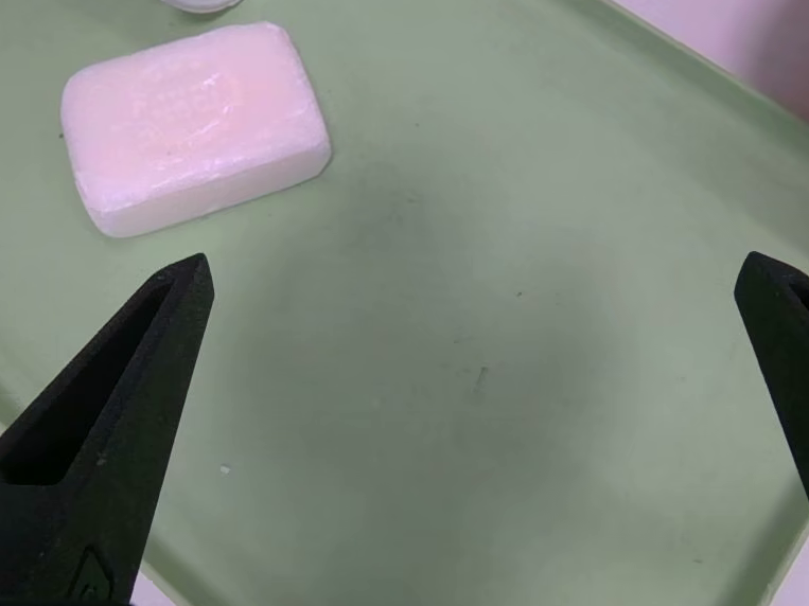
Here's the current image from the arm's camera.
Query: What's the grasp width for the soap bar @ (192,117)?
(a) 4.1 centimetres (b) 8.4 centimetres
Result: b
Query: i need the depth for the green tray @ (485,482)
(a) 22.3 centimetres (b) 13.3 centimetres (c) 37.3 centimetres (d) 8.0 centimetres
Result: a
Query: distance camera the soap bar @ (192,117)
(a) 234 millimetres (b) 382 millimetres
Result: a
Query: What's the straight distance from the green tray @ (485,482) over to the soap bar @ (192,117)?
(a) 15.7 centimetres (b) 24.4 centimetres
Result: a
